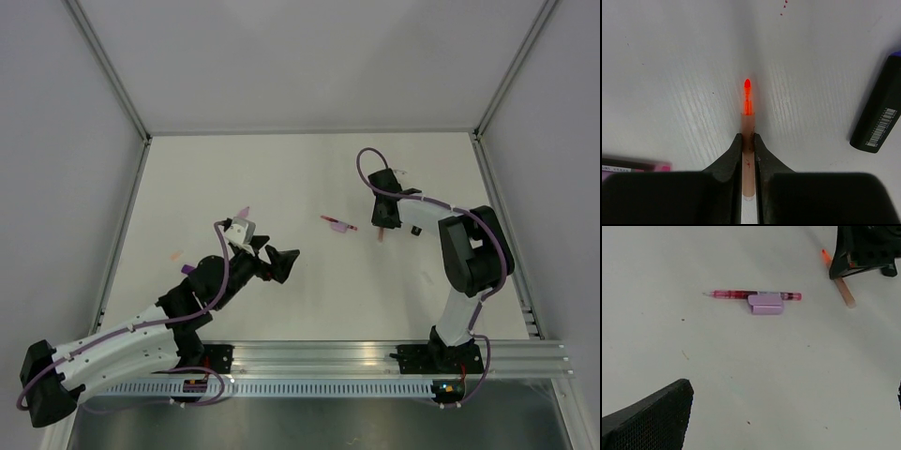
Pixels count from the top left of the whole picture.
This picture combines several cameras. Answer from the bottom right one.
Query: How far is the lilac cap at (767, 306) laterally from where the fingertips are (inches)? Count right as positive.
Result: -1.3
Query: How far must the jaws travel forward to reach the level of the lilac cap at (767, 306) (inches)?
Result: 8.7
